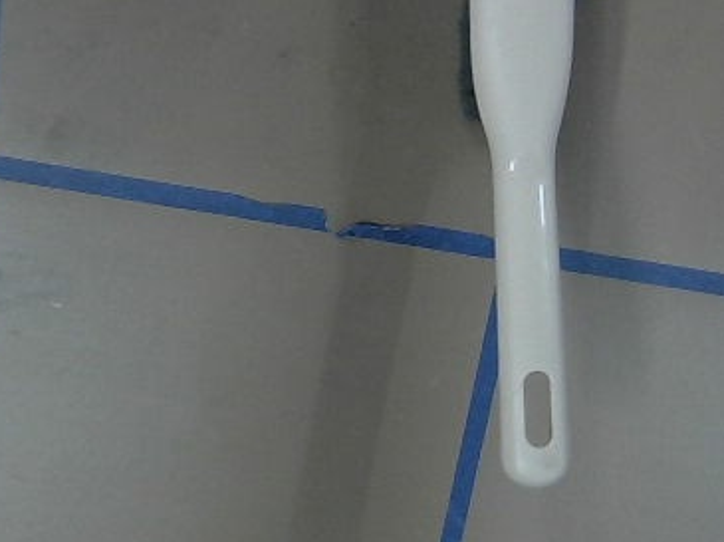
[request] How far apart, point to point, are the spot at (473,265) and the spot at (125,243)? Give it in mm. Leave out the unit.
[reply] 154
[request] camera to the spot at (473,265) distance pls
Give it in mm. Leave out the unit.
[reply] 413
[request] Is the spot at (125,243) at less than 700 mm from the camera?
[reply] Yes
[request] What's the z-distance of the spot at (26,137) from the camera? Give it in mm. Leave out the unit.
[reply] 394
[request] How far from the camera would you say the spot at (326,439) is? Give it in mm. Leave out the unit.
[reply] 422
